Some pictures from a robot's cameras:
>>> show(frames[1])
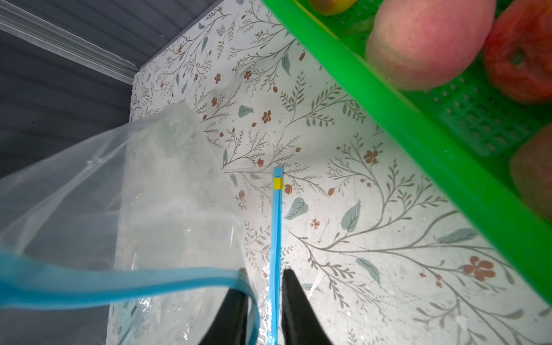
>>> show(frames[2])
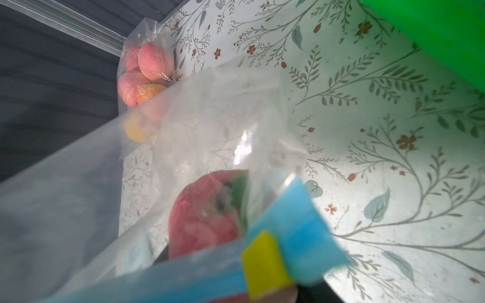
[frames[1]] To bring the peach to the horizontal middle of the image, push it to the left.
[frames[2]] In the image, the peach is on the left.
